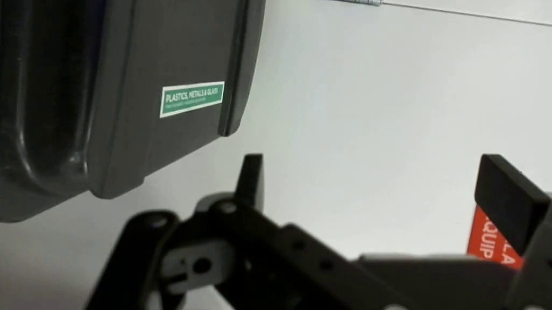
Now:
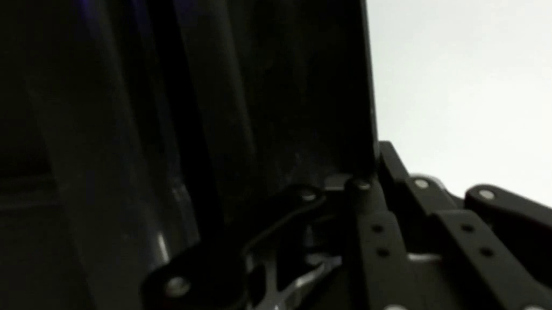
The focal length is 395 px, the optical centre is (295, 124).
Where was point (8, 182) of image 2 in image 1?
out of view
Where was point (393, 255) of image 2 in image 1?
on the gripper
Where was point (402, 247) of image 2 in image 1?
on the gripper
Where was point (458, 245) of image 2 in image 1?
on the gripper
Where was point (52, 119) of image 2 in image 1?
out of view
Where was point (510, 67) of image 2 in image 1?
[423, 129]
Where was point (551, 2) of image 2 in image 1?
[466, 85]
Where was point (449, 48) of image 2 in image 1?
[376, 99]
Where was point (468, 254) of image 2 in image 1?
on the gripper
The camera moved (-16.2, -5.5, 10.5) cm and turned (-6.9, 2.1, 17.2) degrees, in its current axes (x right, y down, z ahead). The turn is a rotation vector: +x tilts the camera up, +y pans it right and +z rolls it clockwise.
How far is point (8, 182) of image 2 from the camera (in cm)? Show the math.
Same point in image 1: out of view, so can't triangulate
Depth by eye ≈ 14.4 cm
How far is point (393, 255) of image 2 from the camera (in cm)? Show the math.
Same point in image 1: it moves with the camera, so can't triangulate
Depth by eye ≈ 8.7 cm
